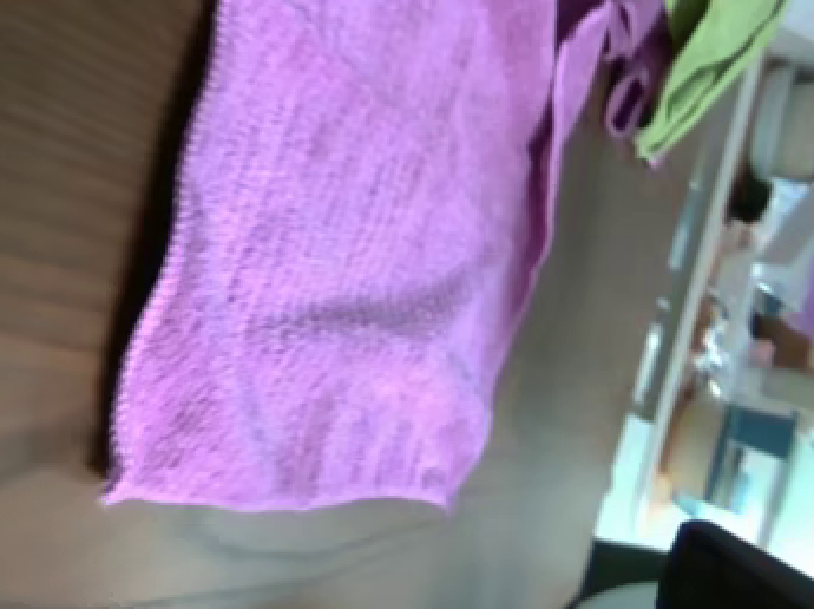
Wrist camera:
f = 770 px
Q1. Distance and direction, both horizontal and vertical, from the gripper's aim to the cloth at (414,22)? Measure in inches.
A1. 1.7in right, then 1.4in up

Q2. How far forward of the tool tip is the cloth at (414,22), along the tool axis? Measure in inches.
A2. 8.9in

